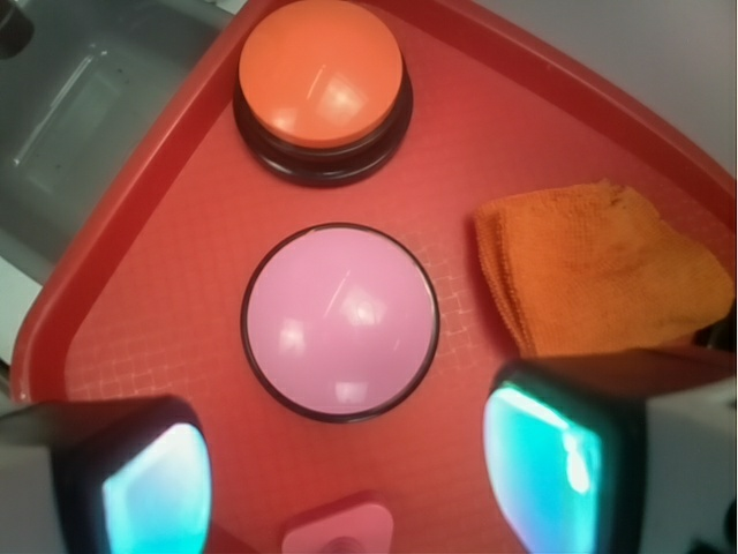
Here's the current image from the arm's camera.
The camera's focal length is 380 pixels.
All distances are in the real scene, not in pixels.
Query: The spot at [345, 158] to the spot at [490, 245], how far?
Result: 0.073 m.
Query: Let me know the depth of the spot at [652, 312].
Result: 0.149 m.
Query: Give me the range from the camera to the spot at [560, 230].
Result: 0.157 m.
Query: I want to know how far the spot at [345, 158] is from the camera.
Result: 0.165 m.
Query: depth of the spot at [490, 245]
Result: 0.161 m.
